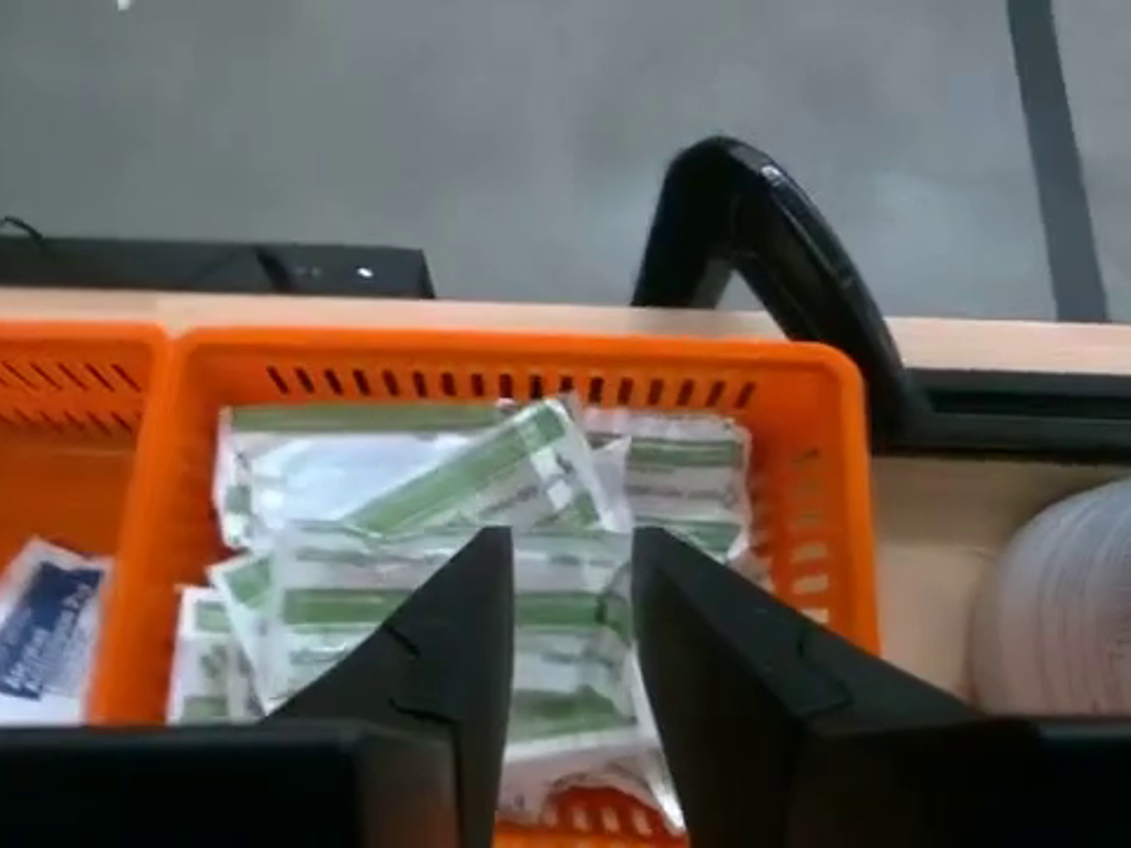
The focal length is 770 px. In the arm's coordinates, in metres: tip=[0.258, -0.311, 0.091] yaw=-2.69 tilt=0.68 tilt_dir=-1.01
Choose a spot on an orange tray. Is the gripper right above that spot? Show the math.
Orange tray: at (785, 387)
Going straight down, the gripper lands at: (577, 591)
Gap right in the picture ≈ 0.046 m
Gap up in the picture ≈ 0.042 m
Picture right, in the arm's axes = (cos(yaw), sin(yaw)) = (cos(-2.69), sin(-2.69)) = (-0.900, -0.436)
Picture up, in the arm's axes = (-sin(yaw), cos(yaw)) = (0.436, -0.900)
Move = gap right · picture right + gap up · picture up = 0.046 · (-0.900, -0.436) + 0.042 · (0.436, -0.900) = (-0.023, -0.058) m
Target = tip + move = (0.258, -0.311) + (-0.023, -0.058) = (0.235, -0.369) m
Distance to move = √((-0.023)² + (-0.058)²) = 0.062 m
Lined up (within 0.02 m)? 0.062 ≥ 0.02, so no
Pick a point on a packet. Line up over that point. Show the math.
Packet: at (10, 672)
Going straight down, the gripper lands at: (577, 591)
Gap right in the picture ≈ -0.139 m
Gap up in the picture ≈ -0.016 m
Picture right, in the arm's axes = (cos(yaw), sin(yaw)) = (cos(-2.69), sin(-2.69)) = (-0.900, -0.436)
Picture up, in the arm's axes = (-sin(yaw), cos(yaw)) = (0.436, -0.900)
Move = gap right · picture right + gap up · picture up = -0.139 · (-0.900, -0.436) + (-0.016) · (0.436, -0.900) = (0.118, 0.075) m
Target = tip + move = (0.258, -0.311) + (0.118, 0.075) = (0.376, -0.236) m
Distance to move = √(0.118² + 0.075²) = 0.140 m
Lined up already (within 0.02 m)? 0.140 ≥ 0.02, so no
